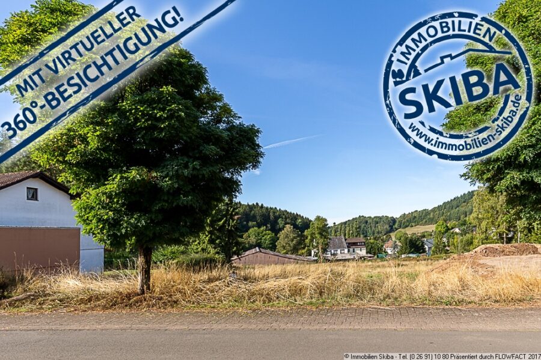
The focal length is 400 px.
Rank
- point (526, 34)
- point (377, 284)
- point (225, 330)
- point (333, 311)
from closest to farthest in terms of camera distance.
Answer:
point (225, 330) < point (333, 311) < point (377, 284) < point (526, 34)

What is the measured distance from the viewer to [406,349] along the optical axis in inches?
220

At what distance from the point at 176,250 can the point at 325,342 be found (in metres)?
24.7

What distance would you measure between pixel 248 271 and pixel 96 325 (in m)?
6.28

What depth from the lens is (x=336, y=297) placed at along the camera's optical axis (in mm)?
9164

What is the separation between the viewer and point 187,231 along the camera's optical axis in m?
9.46

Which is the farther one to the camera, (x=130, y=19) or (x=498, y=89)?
(x=498, y=89)

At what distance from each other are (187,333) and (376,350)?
309cm

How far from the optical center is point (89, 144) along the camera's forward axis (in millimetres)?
8734

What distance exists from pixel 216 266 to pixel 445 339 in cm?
732

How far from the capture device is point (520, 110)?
11.0 meters

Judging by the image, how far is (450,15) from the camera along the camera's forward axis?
9938mm

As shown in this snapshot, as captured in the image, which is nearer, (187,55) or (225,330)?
(225,330)

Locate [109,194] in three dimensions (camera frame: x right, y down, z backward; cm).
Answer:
(-344, 31, -859)

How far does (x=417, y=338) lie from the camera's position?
6.06 m

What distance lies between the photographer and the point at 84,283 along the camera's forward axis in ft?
34.1

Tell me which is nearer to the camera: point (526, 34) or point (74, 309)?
point (74, 309)

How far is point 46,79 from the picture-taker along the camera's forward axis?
28.8 feet

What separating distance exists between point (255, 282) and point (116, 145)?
4.63m

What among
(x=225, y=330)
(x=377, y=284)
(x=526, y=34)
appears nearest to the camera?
(x=225, y=330)

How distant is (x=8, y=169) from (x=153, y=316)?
38411 mm

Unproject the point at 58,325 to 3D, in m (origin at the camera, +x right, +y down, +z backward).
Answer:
(-4.02, 2.76, -7.66)

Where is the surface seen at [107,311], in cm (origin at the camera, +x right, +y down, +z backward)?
(-354, 285, -880)
